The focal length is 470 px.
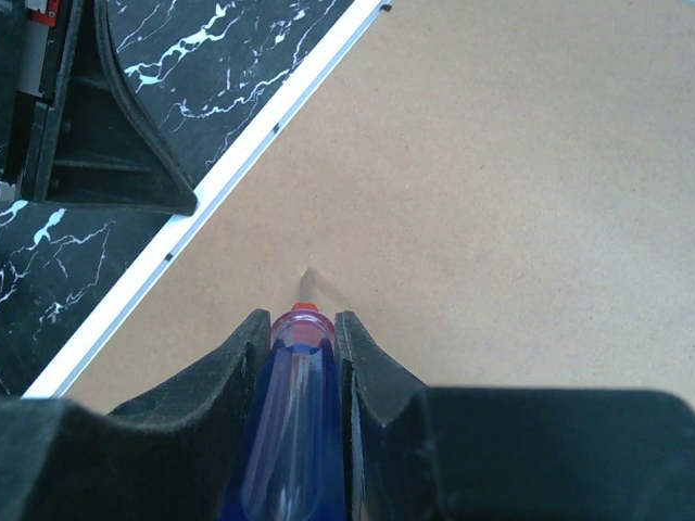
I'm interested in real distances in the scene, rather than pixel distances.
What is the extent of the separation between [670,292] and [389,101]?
173mm

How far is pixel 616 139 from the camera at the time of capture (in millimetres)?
246

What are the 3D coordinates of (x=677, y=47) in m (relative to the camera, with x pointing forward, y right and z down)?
(0.256, 0.174, -0.113)

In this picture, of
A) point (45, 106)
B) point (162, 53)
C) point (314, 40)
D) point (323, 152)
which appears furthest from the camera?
point (162, 53)

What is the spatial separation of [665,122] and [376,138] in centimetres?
14.7

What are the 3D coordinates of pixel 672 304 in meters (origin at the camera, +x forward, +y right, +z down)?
(0.218, 0.147, 0.020)

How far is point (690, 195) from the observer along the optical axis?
0.23m

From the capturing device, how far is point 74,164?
0.21 meters

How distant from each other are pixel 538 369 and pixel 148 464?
0.671 ft

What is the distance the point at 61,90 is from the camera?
18.7 centimetres

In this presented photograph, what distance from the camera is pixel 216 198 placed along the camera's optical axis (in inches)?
10.80

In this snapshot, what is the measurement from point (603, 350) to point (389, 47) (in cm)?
20.6

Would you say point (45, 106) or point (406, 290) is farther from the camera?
point (406, 290)

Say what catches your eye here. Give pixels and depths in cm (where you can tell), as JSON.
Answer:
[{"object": "back panel", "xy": [539, 217], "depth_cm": 24.1}, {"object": "clear blue handle", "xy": [294, 434]}]

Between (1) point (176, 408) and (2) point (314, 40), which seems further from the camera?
(2) point (314, 40)

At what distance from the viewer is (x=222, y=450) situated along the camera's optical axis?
8.0cm

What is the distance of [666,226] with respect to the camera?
9.01 inches

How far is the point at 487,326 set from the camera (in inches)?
9.03
